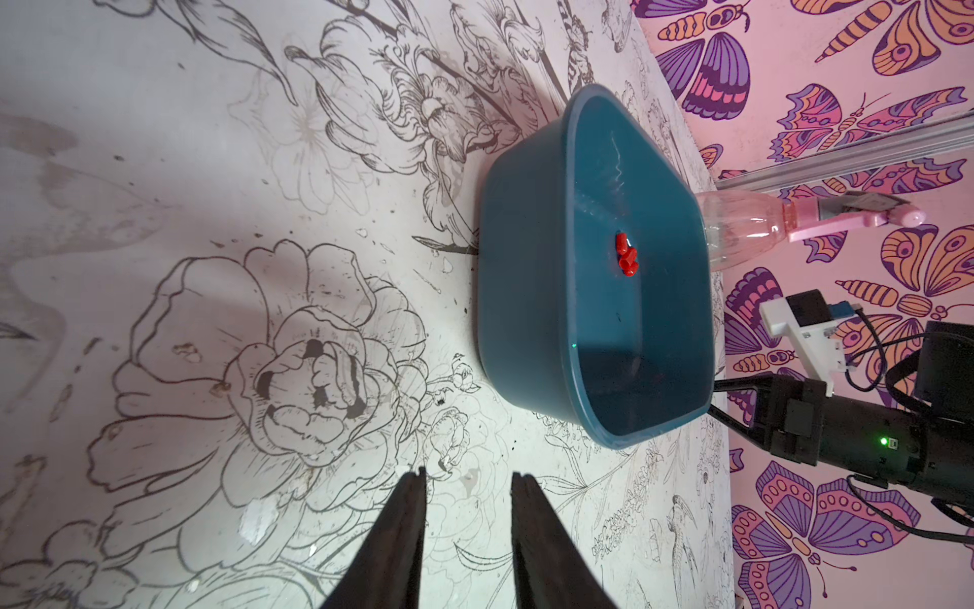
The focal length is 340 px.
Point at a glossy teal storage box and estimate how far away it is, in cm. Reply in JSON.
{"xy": [593, 341], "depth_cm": 26.1}
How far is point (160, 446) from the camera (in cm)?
9.8
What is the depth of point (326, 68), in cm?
14.1
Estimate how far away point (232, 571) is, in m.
0.108
